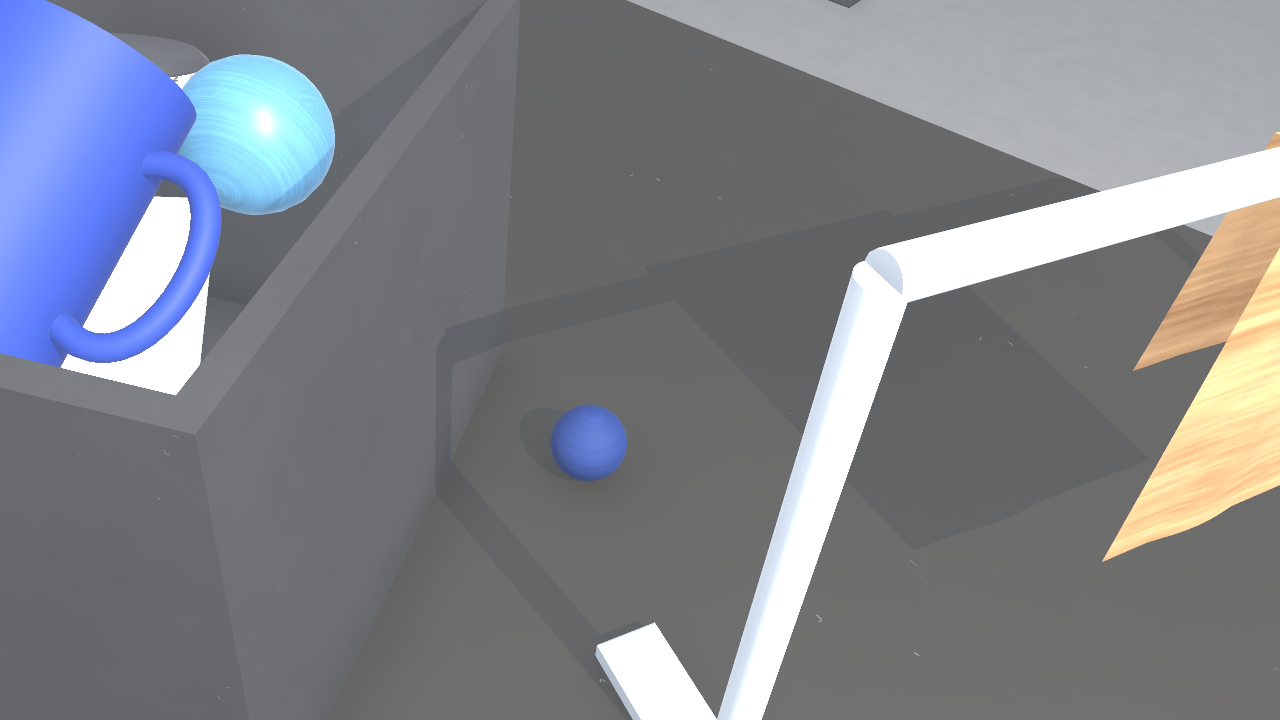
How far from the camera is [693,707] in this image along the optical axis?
49.1 cm

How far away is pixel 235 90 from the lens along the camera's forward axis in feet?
1.488

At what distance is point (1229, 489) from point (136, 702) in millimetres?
450

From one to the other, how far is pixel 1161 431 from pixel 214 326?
1.841 ft

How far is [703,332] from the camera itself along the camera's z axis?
0.704 meters

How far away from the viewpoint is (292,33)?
1.792 feet

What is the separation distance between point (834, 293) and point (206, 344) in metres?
0.390

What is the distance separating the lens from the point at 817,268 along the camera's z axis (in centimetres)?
77.0

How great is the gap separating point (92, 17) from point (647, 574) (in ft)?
1.274

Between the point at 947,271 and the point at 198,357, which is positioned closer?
the point at 947,271

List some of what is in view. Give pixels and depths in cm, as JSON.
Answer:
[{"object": "ball", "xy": [258, 133], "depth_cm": 45.4}]

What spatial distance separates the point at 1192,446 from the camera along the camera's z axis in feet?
1.486

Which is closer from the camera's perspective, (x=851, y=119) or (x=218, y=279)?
(x=218, y=279)

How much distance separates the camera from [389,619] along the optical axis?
52.0 centimetres

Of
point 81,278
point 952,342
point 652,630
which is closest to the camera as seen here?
point 81,278

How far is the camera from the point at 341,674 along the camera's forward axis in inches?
19.08

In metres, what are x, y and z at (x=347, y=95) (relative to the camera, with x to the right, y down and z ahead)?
(-0.144, -0.130, 0.562)

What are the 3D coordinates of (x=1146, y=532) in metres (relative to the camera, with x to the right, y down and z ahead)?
(0.217, 0.074, 0.488)
